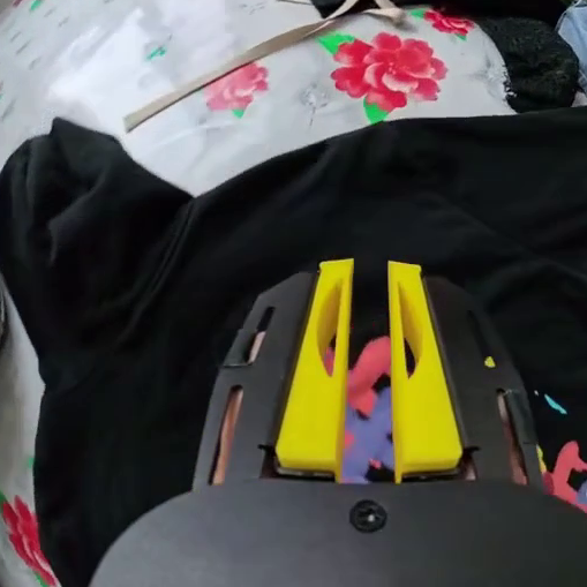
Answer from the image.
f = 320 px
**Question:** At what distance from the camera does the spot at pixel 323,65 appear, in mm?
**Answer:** 439 millimetres

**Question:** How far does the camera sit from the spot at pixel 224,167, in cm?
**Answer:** 41.9 centimetres

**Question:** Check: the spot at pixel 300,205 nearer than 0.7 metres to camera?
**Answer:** Yes

